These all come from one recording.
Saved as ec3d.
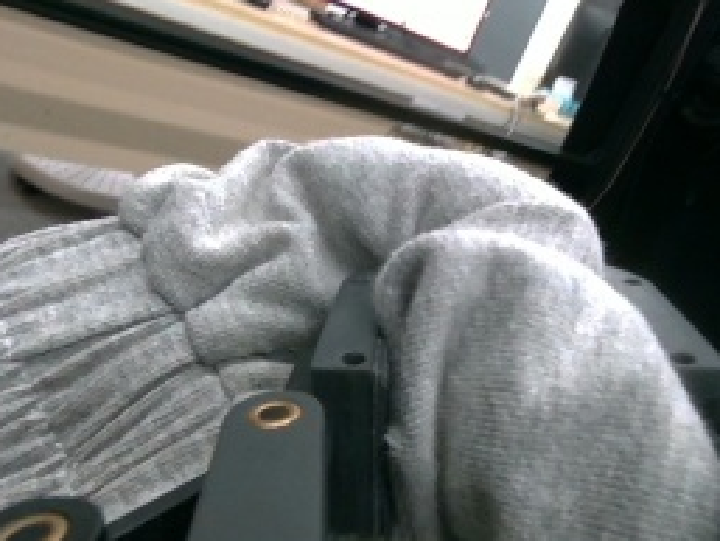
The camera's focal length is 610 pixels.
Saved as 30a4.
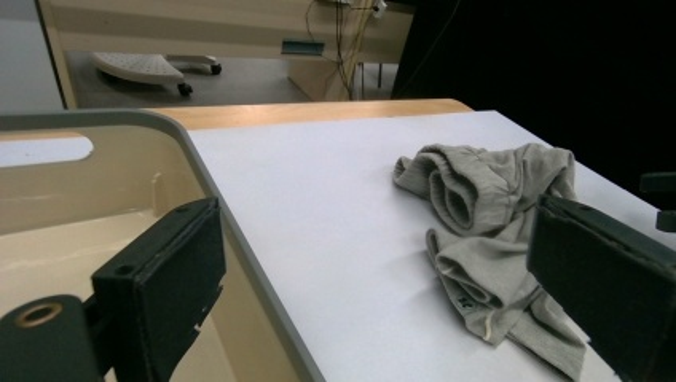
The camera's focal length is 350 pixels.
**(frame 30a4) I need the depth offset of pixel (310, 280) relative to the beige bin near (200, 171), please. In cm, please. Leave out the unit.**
6

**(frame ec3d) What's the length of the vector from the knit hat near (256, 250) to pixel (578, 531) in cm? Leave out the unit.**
7

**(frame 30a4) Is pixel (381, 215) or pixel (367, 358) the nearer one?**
pixel (367, 358)

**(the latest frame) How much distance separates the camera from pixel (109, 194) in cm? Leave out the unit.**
26

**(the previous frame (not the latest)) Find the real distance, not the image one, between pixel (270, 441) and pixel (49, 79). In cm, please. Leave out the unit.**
142

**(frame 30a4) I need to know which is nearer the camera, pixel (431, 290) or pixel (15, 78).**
pixel (431, 290)

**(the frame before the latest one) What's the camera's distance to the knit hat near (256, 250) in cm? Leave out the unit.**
12

